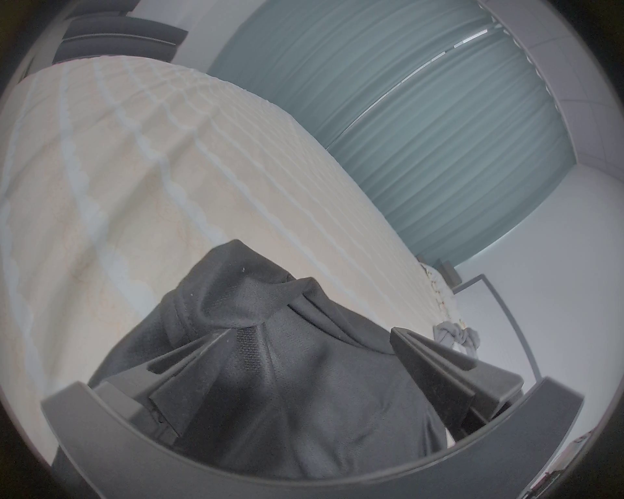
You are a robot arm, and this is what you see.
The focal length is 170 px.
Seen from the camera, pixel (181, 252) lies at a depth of 0.10 m.
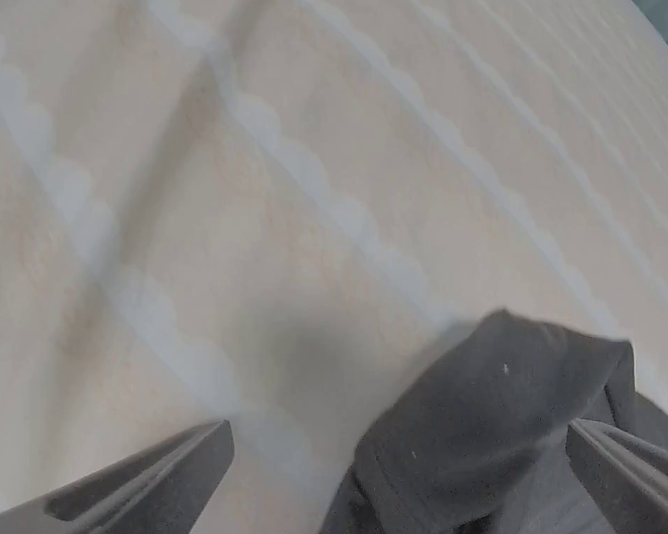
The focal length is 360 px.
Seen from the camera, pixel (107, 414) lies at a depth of 0.10 m.
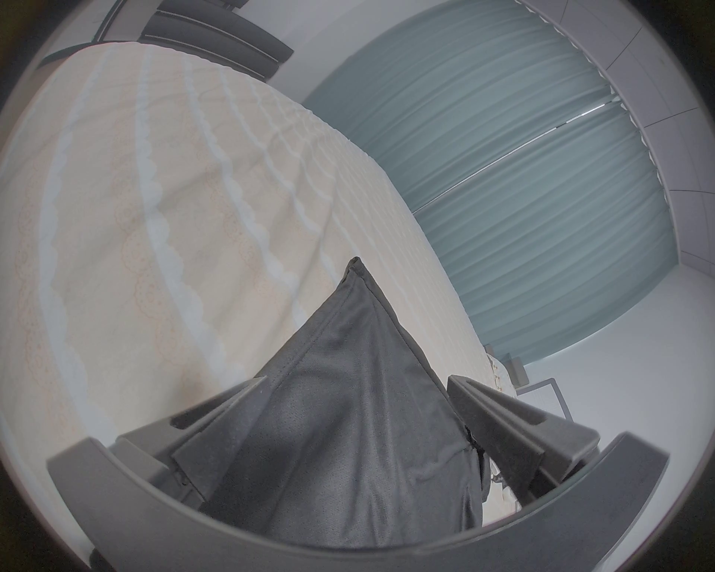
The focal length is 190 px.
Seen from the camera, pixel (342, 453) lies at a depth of 0.11 m.
